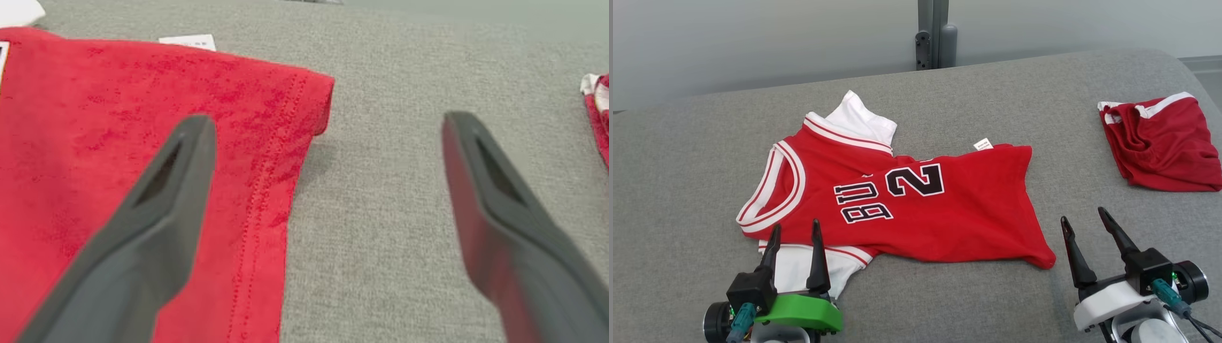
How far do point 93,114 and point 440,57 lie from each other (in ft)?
0.77

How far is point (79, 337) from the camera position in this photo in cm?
6.8

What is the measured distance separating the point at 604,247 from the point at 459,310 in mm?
80

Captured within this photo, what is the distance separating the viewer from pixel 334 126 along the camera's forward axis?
303mm

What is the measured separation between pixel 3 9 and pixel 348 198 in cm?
26.1

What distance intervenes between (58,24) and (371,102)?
0.22 m

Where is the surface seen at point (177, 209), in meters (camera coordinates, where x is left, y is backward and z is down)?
(0.019, -0.087, 0.006)

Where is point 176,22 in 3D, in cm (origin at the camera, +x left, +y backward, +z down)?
(9.1, -39.0, -10.5)

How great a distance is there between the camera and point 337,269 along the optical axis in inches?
9.33

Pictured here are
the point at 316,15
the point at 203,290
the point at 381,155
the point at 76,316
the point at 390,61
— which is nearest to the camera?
the point at 76,316

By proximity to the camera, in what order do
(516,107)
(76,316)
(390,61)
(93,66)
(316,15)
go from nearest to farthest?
(76,316), (93,66), (516,107), (390,61), (316,15)

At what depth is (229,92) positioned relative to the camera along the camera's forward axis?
0.25 m

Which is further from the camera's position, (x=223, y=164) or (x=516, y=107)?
(x=516, y=107)

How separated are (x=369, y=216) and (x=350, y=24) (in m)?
0.20

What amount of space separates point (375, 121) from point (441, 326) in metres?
0.12

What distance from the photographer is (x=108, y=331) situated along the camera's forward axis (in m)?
0.07

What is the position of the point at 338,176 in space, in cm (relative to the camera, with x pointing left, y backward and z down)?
(-1.6, -27.4, 0.2)

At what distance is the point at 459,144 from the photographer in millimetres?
99

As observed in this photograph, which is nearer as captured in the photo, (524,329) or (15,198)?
(524,329)

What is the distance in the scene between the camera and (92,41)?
0.799 feet

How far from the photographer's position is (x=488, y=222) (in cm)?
8.6

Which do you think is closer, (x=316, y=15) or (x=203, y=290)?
(x=203, y=290)

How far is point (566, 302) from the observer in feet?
0.24
